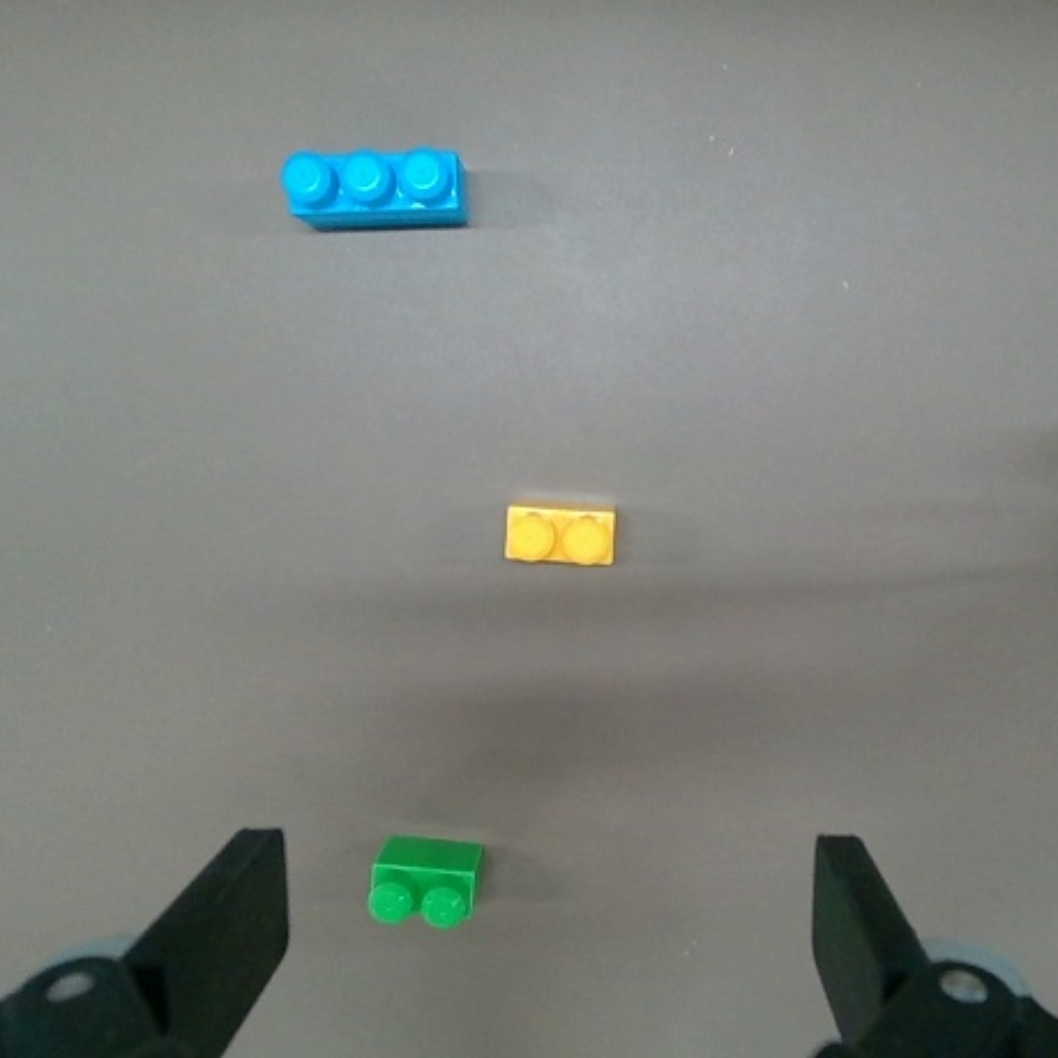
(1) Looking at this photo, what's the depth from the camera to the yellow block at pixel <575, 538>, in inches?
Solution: Roughly 20.4 in from the viewpoint.
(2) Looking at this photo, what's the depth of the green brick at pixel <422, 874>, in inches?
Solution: Roughly 21.6 in from the viewpoint.
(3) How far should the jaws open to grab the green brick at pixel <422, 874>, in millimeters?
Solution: Something like 67 mm.
